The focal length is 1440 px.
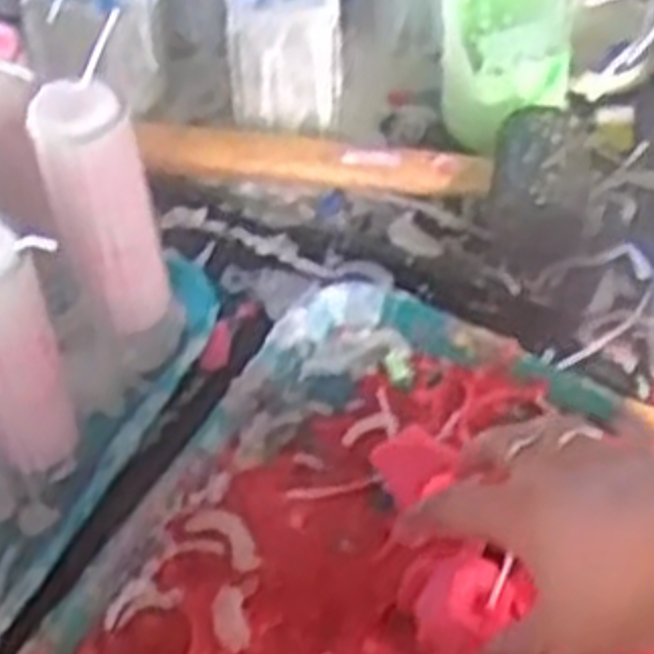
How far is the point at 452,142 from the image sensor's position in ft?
2.653

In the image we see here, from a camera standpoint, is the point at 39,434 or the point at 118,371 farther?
the point at 118,371

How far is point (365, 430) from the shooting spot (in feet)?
2.249

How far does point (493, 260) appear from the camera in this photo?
2.519ft

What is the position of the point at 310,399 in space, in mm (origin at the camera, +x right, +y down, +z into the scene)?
(-8, 35, 701)

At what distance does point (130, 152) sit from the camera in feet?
1.989

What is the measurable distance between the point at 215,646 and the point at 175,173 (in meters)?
0.261

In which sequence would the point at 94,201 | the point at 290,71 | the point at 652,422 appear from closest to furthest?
1. the point at 94,201
2. the point at 652,422
3. the point at 290,71

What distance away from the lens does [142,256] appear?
656mm

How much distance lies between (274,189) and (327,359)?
0.359 feet

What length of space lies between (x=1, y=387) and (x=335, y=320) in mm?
188

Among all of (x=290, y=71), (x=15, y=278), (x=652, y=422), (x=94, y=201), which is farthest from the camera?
(x=290, y=71)

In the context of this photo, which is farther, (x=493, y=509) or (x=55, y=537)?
(x=55, y=537)

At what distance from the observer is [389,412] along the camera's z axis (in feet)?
2.232

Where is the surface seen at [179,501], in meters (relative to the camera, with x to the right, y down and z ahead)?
(-0.067, 0.078, 0.661)

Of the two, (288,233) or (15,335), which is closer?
(15,335)

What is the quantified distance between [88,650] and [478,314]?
0.260 meters

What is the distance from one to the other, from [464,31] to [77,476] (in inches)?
11.69

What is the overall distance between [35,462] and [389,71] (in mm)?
361

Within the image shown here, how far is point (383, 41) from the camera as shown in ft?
2.821

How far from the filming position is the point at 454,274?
74.5 cm

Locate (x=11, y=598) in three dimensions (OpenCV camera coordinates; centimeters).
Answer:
(-13.6, 11.6, 63.6)

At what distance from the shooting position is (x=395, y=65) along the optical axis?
871mm
